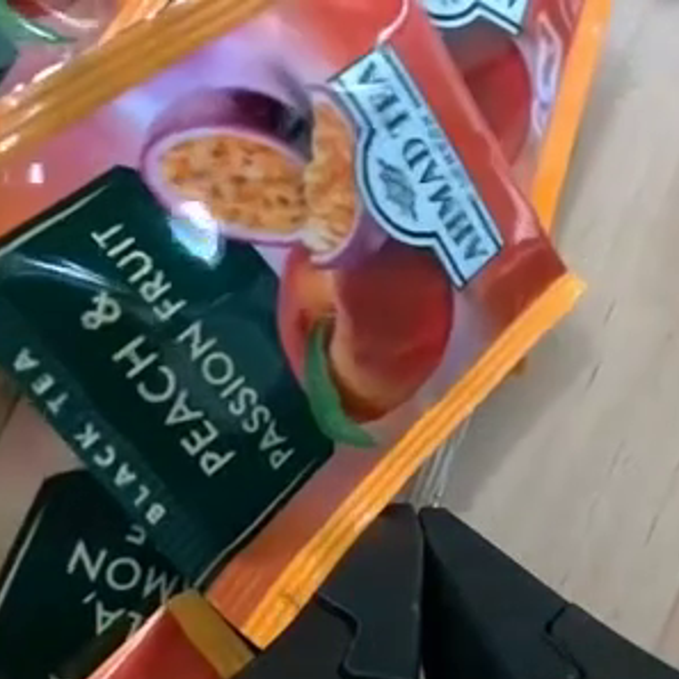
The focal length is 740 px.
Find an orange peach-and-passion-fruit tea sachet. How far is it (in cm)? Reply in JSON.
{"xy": [220, 229], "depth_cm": 8.9}
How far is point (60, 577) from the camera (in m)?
0.091
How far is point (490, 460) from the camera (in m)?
0.118
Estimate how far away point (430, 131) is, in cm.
10.2
